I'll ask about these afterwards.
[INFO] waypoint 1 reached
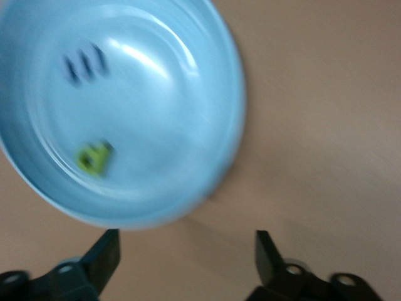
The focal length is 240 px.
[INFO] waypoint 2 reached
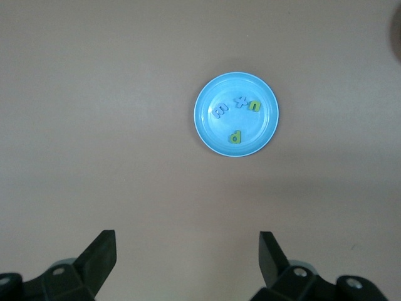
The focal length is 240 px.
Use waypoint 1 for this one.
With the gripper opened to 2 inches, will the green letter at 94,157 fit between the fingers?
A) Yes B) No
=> A)
